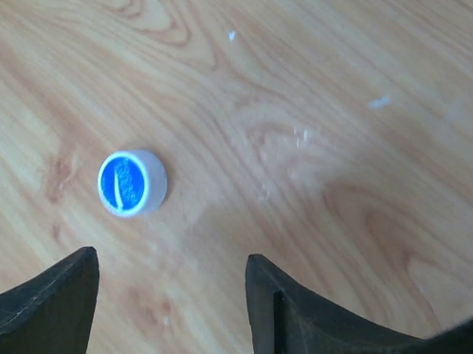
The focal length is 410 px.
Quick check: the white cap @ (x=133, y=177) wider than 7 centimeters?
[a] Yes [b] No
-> b
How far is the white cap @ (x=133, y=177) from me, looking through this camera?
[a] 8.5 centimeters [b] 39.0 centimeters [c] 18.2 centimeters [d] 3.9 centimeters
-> c
